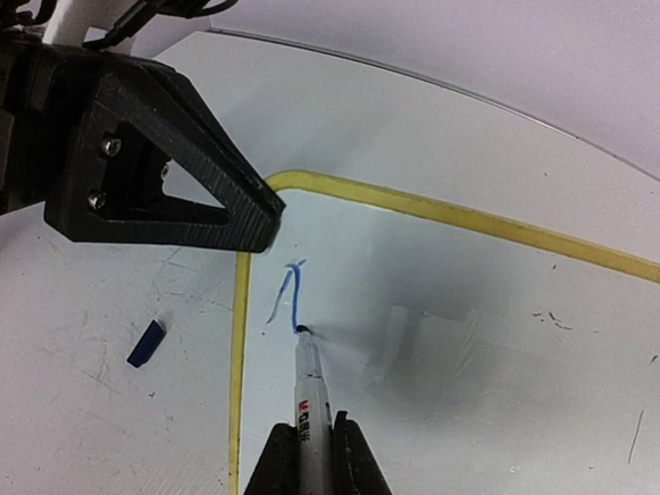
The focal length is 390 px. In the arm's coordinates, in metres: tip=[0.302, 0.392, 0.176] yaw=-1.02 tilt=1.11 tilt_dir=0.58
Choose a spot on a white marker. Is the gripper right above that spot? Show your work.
White marker: at (311, 392)
Going straight down, the gripper lands at: (331, 478)
Error right in the image ≈ -0.004 m
Error up in the image ≈ 0.015 m
Image right, in the arm's axes = (cos(yaw), sin(yaw)) = (cos(-1.02), sin(-1.02)) = (0.523, -0.852)
Image up, in the arm's axes = (-sin(yaw), cos(yaw)) = (0.852, 0.523)
Move = error right × image right + error up × image up = -0.004 × (0.523, -0.852) + 0.015 × (0.852, 0.523) = (0.011, 0.011) m
Target = tip + move = (0.302, 0.392) + (0.011, 0.011) = (0.313, 0.403) m
Distance to move = √(0.011² + 0.011²) = 0.016 m
Lined up (within 0.02 m)? 0.016 < 0.02, so yes
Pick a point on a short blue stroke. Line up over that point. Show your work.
Short blue stroke: at (295, 292)
Going straight down, the gripper lands at: (331, 478)
Error right in the image ≈ -0.010 m
Error up in the image ≈ 0.054 m
Image right, in the arm's axes = (cos(yaw), sin(yaw)) = (cos(-1.02), sin(-1.02)) = (0.523, -0.852)
Image up, in the arm's axes = (-sin(yaw), cos(yaw)) = (0.852, 0.523)
Move = error right × image right + error up × image up = -0.010 × (0.523, -0.852) + 0.054 × (0.852, 0.523) = (0.041, 0.037) m
Target = tip + move = (0.302, 0.392) + (0.041, 0.037) = (0.343, 0.429) m
Distance to move = √(0.041² + 0.037²) = 0.055 m
Lined up before moving (within 0.02 m)? 0.055 ≥ 0.02, so no
